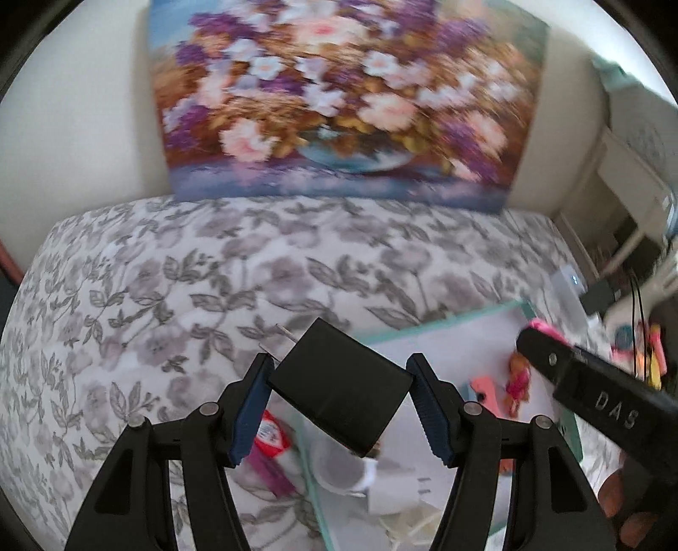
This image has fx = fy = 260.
Q: Tell me if the bed @ (170,276) is nearer to the camera than 400 millimeters.
A: Yes
Q: does the camera sit more than 300 millimeters from the red-labelled tube @ (271,437)
A: No
Q: which is nearer, the black charger block @ (341,386) or the point at (436,291)
A: The black charger block @ (341,386)
Q: what depth is the point at (310,236) at
A: About 344 millimeters
